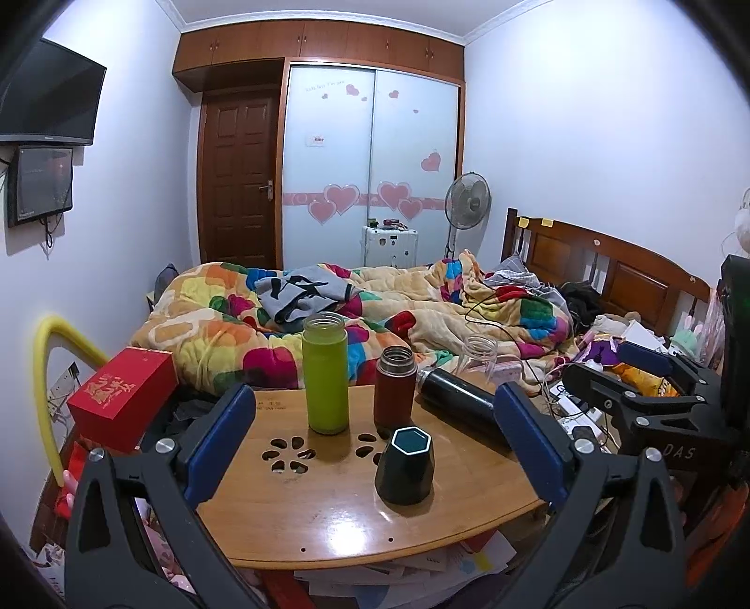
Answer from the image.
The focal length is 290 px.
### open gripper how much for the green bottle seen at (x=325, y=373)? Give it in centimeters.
6.1 cm

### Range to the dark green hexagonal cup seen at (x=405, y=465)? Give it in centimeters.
27.5 cm

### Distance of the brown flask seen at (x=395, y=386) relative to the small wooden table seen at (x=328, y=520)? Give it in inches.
8.1 in

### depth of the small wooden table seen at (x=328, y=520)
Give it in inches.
10.4 in

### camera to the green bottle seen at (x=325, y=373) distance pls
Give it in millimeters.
367 mm

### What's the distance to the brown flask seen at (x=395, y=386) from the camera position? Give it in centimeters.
39.1 cm

